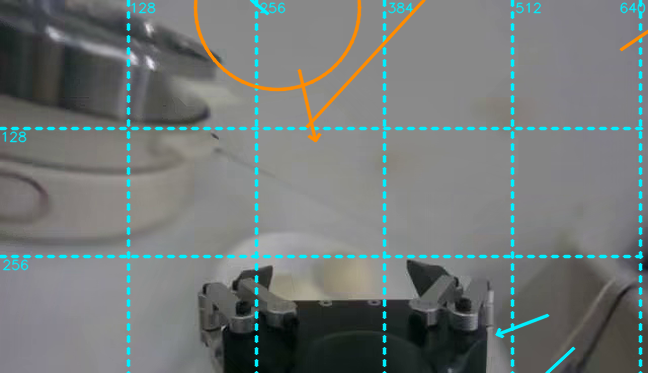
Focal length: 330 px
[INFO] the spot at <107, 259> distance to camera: 333 mm
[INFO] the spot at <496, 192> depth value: 628 mm
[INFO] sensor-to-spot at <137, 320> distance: 294 mm
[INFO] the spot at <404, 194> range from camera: 667 mm
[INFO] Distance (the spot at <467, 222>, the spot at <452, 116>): 209 mm
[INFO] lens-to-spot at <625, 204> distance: 587 mm
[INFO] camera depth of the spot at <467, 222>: 654 mm
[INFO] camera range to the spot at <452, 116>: 612 mm
